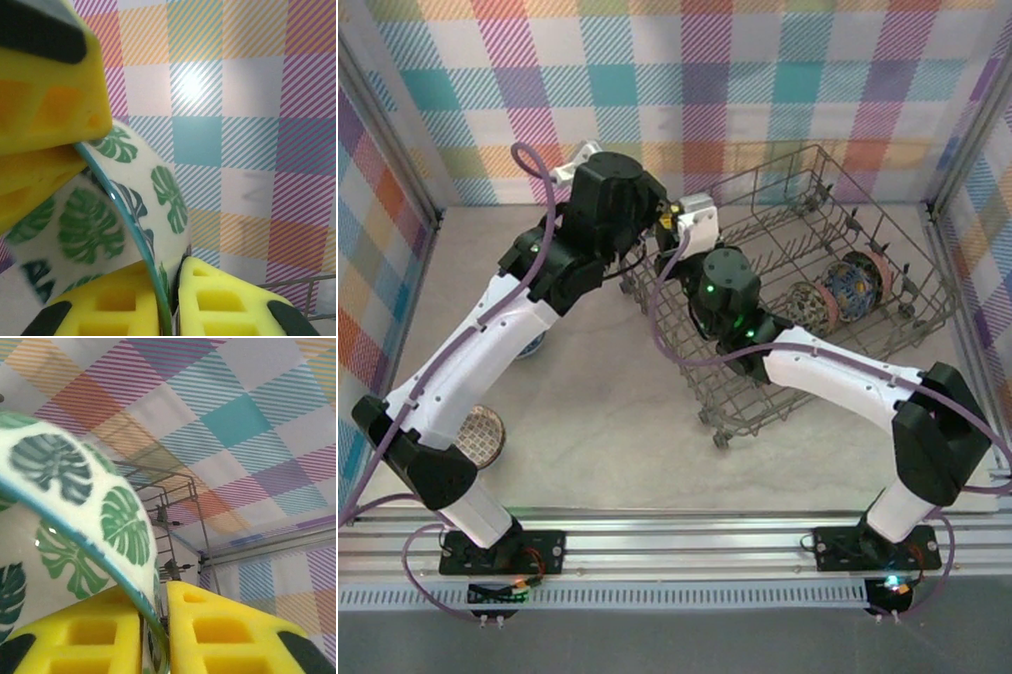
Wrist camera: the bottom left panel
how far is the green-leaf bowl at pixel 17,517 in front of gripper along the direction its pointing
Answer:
6 centimeters
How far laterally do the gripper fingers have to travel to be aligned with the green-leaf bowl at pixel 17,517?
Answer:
left: 6 centimeters
